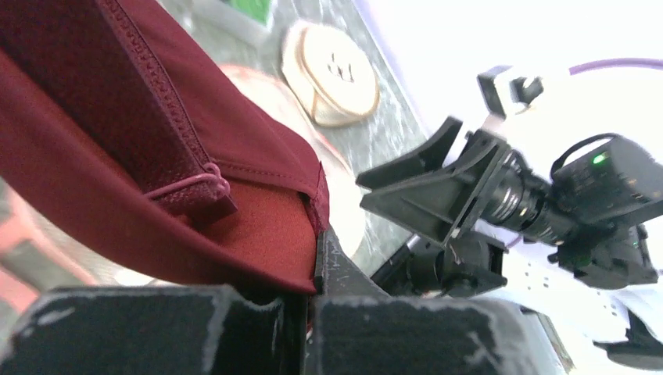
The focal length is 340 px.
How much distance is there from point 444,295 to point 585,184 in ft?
0.855

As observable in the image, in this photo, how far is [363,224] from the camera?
52.6 centimetres

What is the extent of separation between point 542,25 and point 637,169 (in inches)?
15.49

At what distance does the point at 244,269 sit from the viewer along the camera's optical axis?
77 millimetres

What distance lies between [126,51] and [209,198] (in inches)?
1.60

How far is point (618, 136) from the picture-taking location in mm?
269

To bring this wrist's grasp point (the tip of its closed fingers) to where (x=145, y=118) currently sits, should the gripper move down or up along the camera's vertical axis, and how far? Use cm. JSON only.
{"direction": "up", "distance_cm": 3.5}

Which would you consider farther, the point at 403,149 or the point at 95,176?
the point at 403,149

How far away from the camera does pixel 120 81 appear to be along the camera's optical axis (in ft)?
0.263

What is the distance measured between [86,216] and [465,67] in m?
0.689

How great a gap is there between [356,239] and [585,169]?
303 mm

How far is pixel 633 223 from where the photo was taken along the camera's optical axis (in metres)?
0.281

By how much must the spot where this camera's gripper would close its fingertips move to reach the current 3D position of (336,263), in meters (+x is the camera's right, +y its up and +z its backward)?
(0.008, -0.004, 0.053)

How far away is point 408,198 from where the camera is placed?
0.294 meters

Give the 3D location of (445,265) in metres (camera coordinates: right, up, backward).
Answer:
(0.159, -0.105, -0.467)

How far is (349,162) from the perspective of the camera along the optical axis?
547 mm

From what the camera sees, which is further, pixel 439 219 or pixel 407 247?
pixel 407 247

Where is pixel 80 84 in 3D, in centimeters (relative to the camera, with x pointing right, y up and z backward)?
(-5.7, 2.4, -7.6)

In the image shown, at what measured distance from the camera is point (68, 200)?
71 mm

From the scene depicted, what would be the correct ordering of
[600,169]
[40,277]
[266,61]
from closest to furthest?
[600,169] → [40,277] → [266,61]

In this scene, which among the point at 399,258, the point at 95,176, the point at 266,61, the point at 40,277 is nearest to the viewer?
the point at 95,176

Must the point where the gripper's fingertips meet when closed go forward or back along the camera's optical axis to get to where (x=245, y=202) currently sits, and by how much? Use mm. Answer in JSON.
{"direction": "back", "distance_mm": 46}

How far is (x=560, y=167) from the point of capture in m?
0.305

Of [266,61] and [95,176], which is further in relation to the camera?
[266,61]

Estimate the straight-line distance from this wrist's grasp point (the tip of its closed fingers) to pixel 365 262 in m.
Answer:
0.377

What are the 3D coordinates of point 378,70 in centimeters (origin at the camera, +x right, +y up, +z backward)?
(9.6, 23.6, -66.7)

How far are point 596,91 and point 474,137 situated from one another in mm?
391
